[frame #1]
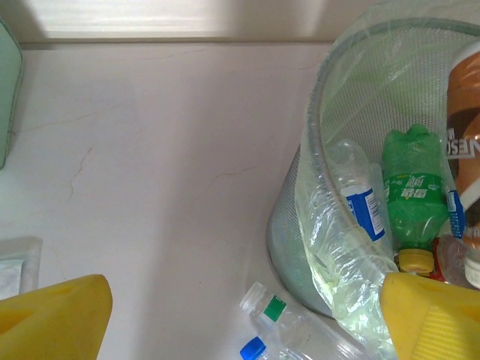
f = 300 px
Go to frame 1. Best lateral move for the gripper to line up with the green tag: right.
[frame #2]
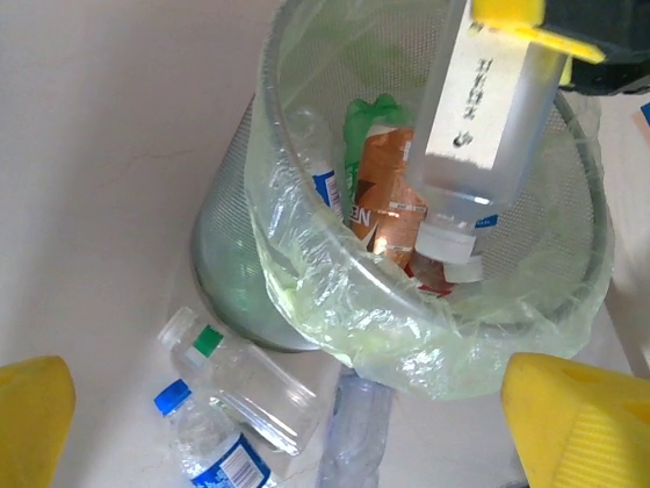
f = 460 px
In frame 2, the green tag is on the left.
